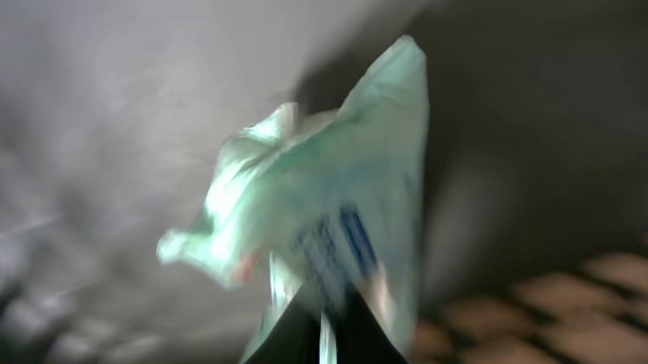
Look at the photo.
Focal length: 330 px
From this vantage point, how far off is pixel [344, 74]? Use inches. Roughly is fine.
The camera is 4 inches from pixel [344, 74].
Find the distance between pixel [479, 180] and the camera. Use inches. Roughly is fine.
The depth is 5 inches.
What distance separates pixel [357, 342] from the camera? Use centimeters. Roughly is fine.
Pixel [357, 342] sits about 6 centimeters away.
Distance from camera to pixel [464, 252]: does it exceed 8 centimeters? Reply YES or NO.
YES.
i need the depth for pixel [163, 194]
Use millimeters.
It's roughly 134 millimeters from the lens.
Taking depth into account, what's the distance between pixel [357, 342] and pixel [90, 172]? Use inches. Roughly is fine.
5 inches or so.
